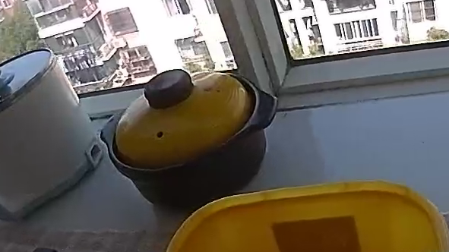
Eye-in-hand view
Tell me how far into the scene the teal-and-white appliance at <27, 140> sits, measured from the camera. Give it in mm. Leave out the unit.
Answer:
522
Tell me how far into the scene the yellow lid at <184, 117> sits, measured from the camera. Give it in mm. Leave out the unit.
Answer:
444
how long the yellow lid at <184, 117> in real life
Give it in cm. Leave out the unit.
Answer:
14.3
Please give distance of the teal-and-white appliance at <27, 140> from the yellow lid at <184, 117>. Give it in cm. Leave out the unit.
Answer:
21.7
